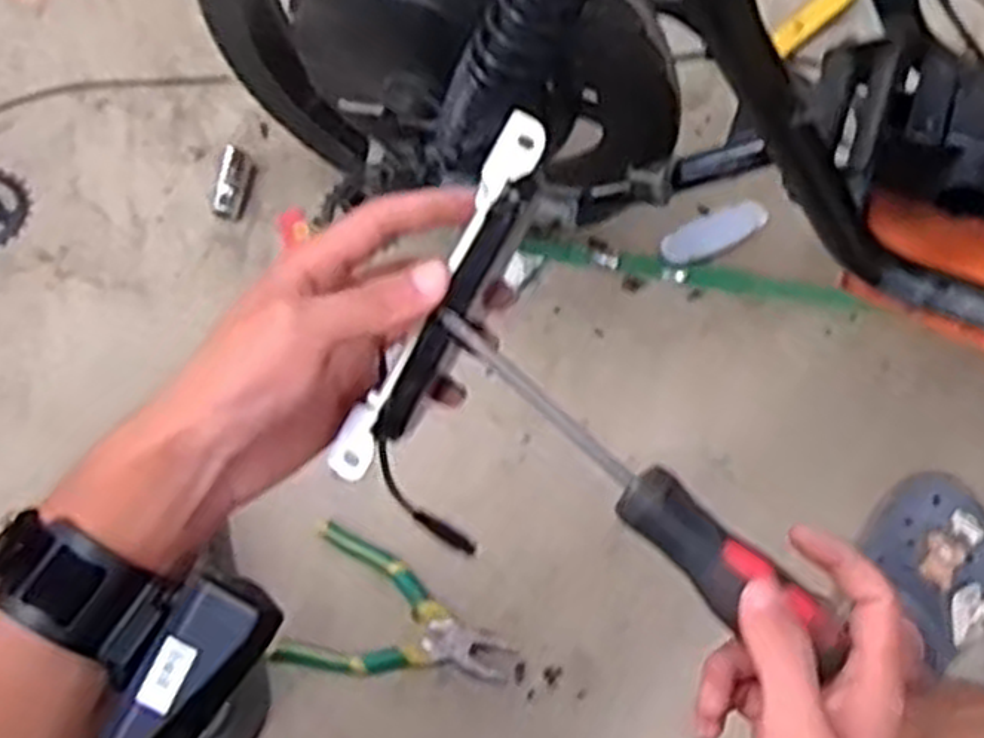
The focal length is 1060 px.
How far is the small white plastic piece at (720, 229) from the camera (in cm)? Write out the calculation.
Edges: (662, 260), (763, 207)
Physical size parallel to the image plane: about 10.9 cm
Size in the image = sqrt((763 - 662)^2 + (260 - 207)^2) = 114 px
Distance from the camera = focal length * physical size / size in the image = 1060 * 10.9 / 114 = 101.4 cm
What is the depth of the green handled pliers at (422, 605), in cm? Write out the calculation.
Edges: (269, 656), (523, 673)
Physical size parallel to the image plane: about 20.8 cm
Size in the image = sqrt((523 - 269)^2 + (673 - 656)^2) = 255 px
Distance from the camera = focal length * physical size / size in the image = 1060 * 20.8 / 255 = 86.5 cm
